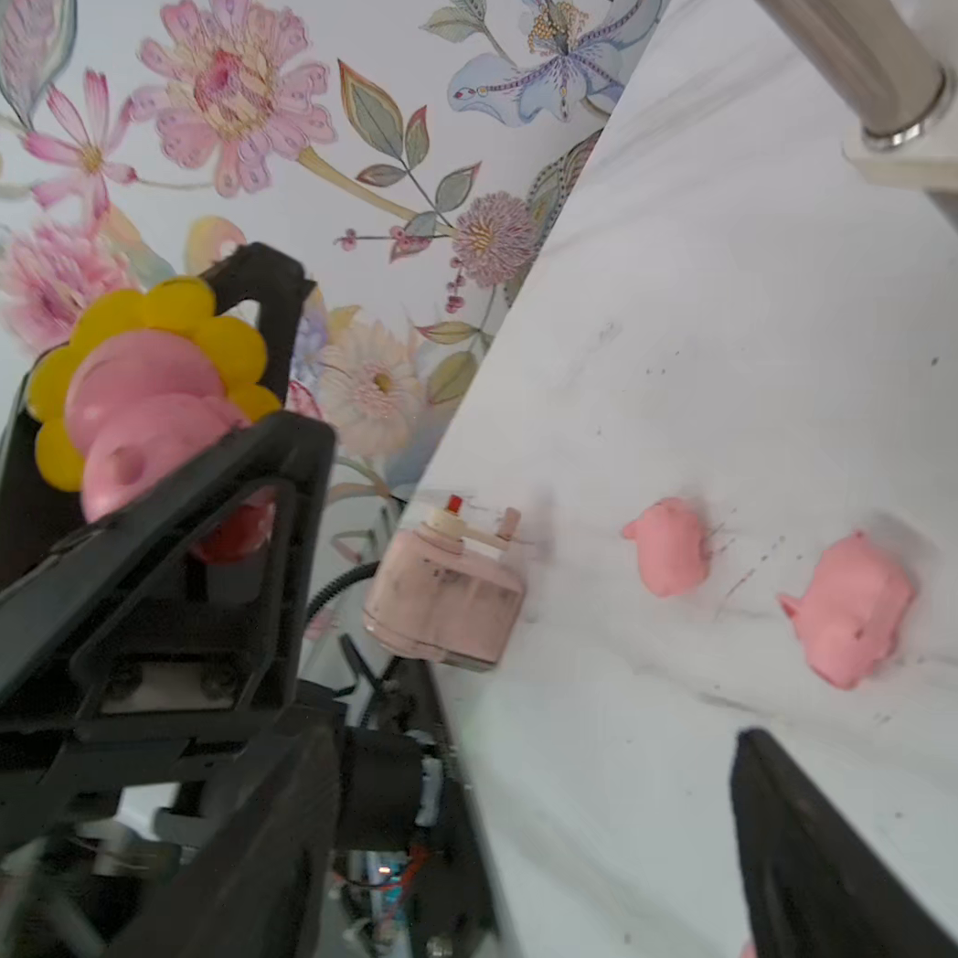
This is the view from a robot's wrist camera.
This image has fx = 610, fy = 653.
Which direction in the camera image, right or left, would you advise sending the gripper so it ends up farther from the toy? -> left
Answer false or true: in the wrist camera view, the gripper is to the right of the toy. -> false
